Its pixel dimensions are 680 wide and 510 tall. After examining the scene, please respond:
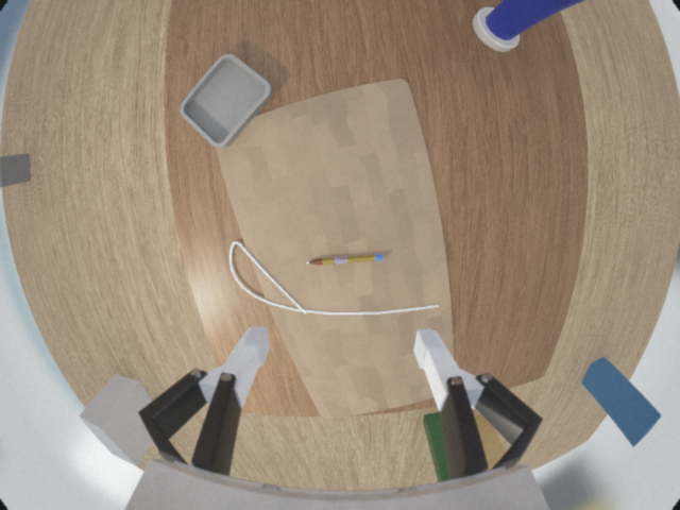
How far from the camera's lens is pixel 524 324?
460mm

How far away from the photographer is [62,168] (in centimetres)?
117.5

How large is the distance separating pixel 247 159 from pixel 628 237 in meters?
2.848

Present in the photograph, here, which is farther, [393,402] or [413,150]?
[393,402]

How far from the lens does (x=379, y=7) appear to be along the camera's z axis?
0.287 m

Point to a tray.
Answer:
(225, 101)

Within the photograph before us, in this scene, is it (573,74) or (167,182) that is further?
(167,182)

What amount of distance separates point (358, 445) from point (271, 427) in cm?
79.7

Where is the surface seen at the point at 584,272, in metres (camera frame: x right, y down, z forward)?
(1.891, 0.135, 1.373)

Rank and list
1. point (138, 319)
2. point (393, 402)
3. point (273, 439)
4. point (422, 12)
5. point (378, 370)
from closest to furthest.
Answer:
point (422, 12)
point (378, 370)
point (393, 402)
point (138, 319)
point (273, 439)

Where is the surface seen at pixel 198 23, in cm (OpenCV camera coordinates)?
(-25.8, -42.1, 28.8)

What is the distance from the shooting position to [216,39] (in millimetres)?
303

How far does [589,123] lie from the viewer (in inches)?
41.01

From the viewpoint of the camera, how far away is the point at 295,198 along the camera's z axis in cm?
38.9

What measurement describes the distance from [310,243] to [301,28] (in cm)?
36.4

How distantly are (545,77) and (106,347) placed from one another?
10.672 ft

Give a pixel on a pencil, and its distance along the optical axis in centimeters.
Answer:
(346,259), 40.7 centimeters

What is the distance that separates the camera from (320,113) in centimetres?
34.8

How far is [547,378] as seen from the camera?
170.0cm
